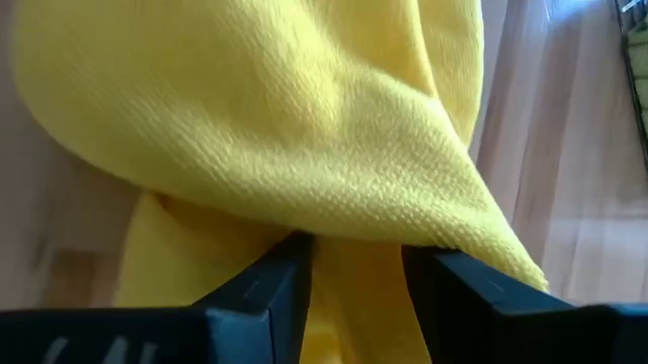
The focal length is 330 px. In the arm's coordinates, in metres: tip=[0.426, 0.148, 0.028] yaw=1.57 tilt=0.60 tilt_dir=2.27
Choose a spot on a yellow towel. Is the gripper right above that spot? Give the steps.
Yellow towel: at (279, 110)
Going straight down, the gripper lands at: (360, 239)
Offset right in the picture ≈ -0.030 m
Offset up in the picture ≈ 0.038 m
Picture right, in the arm's axes = (cos(yaw), sin(yaw)) = (cos(1.57), sin(1.57)) = (0.001, 1.000)
Picture up, in the arm's axes = (-sin(yaw), cos(yaw)) = (-1.000, 0.001)
Move = offset right × picture right + offset up × picture up = -0.030 × (0.001, 1.000) + 0.038 × (-1.000, 0.001) = (-0.038, -0.030) m
Goal = tip + move = (0.426, 0.148) + (-0.038, -0.030) = (0.388, 0.118) m
Distance to move = √((-0.038)² + (-0.030)²) = 0.048 m
Lined up (within 0.02 m)? 0.048 ≥ 0.02, so no
